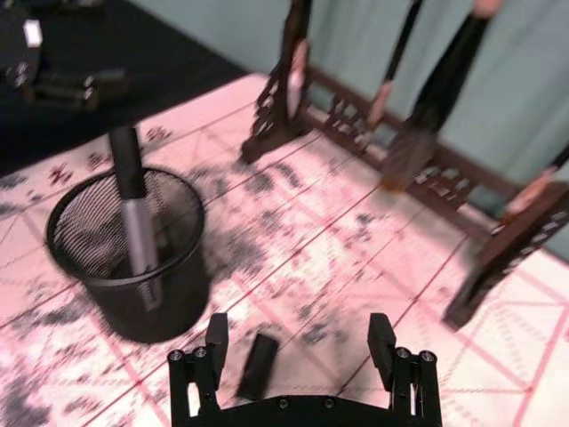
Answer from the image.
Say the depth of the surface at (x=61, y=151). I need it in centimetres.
I'd say 39.7 centimetres.
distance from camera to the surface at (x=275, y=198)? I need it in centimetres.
About 38.7 centimetres.
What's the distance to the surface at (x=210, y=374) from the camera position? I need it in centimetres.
Roughly 12.7 centimetres from the viewpoint.
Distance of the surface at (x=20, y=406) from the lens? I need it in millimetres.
234 millimetres from the camera.
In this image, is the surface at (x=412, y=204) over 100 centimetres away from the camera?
No
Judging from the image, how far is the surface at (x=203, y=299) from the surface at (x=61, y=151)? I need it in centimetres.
Close to 26.0 centimetres.
